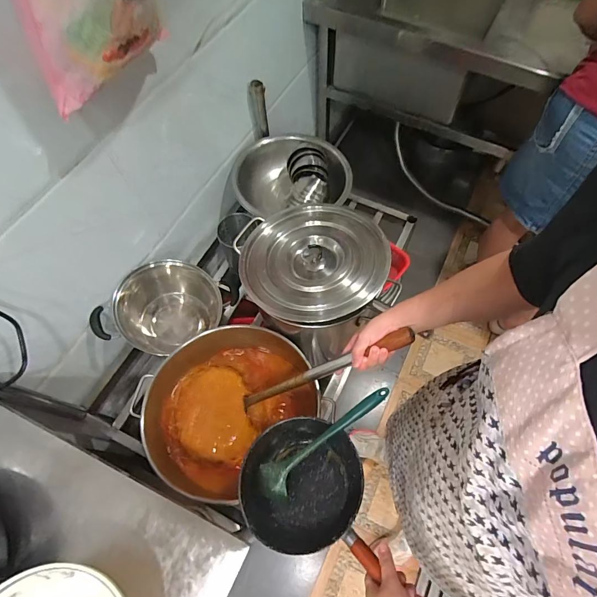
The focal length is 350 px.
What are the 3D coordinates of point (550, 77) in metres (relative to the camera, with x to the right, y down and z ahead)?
(0.707, -0.610, 0.978)

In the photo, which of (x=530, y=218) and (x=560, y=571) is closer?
(x=560, y=571)

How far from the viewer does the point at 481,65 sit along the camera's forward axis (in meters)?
0.984

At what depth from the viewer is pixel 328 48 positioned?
1236 millimetres

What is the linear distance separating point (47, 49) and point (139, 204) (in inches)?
17.62

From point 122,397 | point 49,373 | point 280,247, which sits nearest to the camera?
point 280,247

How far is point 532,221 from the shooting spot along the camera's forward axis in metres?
0.973

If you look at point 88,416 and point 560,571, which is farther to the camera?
point 88,416

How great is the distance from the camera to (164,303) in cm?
104.0

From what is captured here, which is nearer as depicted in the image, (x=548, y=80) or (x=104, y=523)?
(x=104, y=523)

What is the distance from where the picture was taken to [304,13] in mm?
1158

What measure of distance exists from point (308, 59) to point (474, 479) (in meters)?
1.376

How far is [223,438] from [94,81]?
673 millimetres

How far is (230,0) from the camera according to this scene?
99.5 cm

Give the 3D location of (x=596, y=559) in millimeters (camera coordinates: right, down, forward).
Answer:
(149, 130, 152)

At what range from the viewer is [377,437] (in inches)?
47.21

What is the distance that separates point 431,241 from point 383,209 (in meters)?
0.478

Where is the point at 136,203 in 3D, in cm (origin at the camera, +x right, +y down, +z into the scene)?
(-41.3, -24.0, 97.1)

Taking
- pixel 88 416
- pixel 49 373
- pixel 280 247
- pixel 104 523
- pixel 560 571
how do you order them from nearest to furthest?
1. pixel 560 571
2. pixel 104 523
3. pixel 280 247
4. pixel 49 373
5. pixel 88 416

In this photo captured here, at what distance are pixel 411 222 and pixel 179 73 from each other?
74.7 centimetres

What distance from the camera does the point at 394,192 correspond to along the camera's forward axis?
5.310ft

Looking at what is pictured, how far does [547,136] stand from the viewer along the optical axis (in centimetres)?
83.9

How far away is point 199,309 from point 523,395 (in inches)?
36.62
